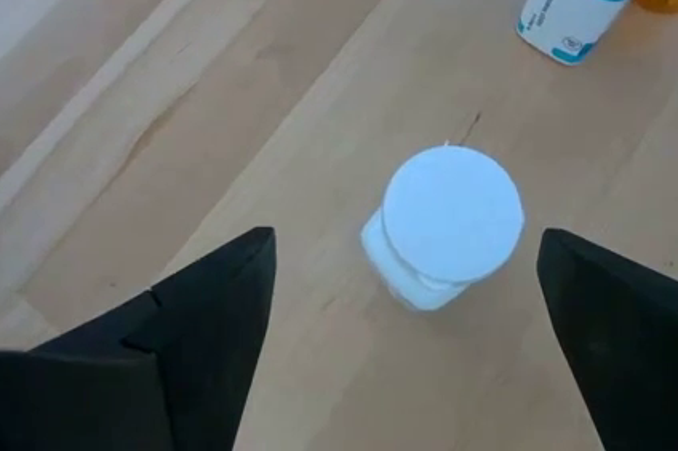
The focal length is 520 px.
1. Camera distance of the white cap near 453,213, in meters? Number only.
0.145
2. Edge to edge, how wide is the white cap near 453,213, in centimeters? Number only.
3.9
